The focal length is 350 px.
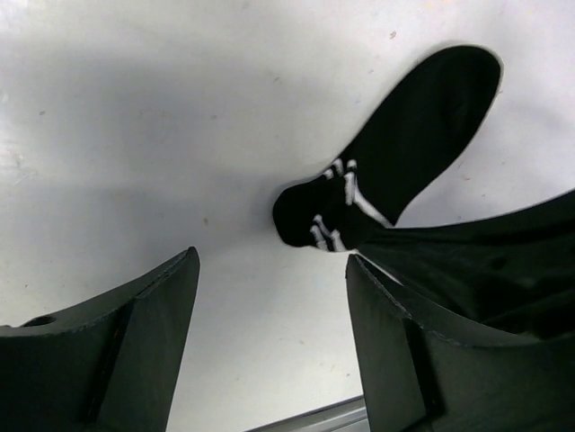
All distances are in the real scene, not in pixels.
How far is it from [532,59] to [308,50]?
204mm

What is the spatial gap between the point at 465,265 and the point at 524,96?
0.607 feet

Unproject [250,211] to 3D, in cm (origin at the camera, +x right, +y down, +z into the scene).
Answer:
(-1.9, -0.4, 18.8)

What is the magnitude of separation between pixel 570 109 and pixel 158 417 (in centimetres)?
40.9

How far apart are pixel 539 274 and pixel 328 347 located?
0.527 ft

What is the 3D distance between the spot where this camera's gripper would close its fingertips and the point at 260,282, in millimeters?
65

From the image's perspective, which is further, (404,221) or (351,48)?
(404,221)

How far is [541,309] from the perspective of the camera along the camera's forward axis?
0.162m

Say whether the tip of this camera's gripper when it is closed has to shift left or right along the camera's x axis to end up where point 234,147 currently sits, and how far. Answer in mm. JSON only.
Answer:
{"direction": "left", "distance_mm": 19}

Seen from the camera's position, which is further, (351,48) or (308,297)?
(308,297)

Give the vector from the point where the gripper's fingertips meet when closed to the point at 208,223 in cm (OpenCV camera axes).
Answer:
(-3.3, -1.5, 2.8)

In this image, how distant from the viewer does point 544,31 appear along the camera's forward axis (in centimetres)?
25.9

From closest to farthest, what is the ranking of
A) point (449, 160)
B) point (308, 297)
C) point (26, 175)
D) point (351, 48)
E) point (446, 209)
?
point (26, 175) < point (351, 48) < point (308, 297) < point (449, 160) < point (446, 209)

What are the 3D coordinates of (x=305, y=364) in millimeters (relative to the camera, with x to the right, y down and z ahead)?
(15, 110, 264)

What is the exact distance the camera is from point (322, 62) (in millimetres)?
176

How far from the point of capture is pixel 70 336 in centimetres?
6.3

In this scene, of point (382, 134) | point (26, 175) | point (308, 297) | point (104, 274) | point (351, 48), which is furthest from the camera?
point (308, 297)

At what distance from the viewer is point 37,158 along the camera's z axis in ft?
0.427

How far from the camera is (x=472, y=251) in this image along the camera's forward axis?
0.180 meters

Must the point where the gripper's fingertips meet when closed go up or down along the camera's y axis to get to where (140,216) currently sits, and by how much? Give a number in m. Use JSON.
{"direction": "up", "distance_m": 0.019}

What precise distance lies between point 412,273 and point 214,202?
0.123 m

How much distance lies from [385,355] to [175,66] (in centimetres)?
13.1

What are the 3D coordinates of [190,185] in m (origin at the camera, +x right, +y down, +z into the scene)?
(-0.045, -0.015, 0.165)

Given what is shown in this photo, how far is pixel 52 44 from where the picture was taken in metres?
0.120

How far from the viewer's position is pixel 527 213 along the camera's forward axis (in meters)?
0.176

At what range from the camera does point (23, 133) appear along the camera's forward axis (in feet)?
0.411

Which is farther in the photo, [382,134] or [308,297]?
[308,297]
